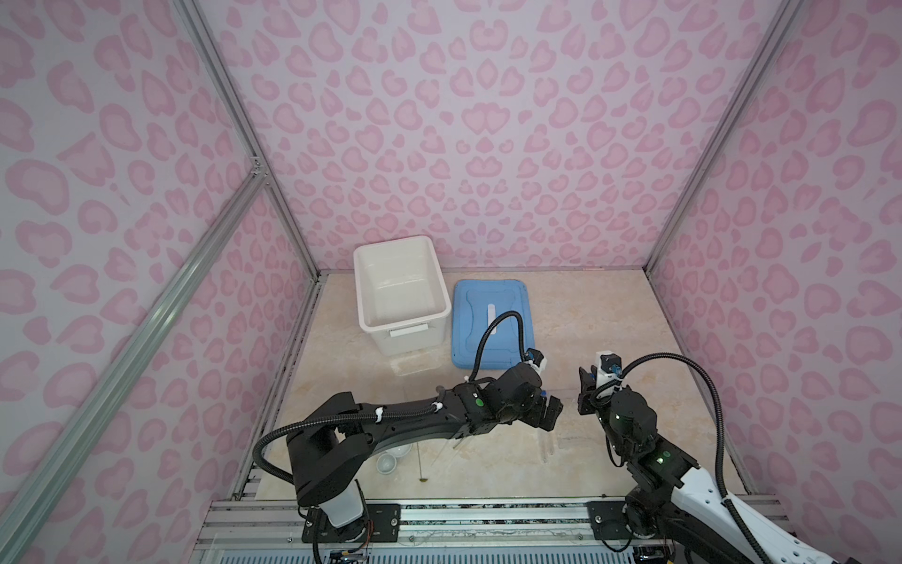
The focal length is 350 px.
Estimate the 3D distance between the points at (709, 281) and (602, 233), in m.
0.34
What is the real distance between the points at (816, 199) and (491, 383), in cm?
73.1
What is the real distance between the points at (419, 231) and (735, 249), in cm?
87.6
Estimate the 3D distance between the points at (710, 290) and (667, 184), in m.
0.33
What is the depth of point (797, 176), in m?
0.72
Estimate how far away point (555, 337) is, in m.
1.06
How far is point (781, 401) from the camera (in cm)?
76.9
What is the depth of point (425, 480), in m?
0.80
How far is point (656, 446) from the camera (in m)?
0.61
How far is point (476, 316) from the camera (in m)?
1.09
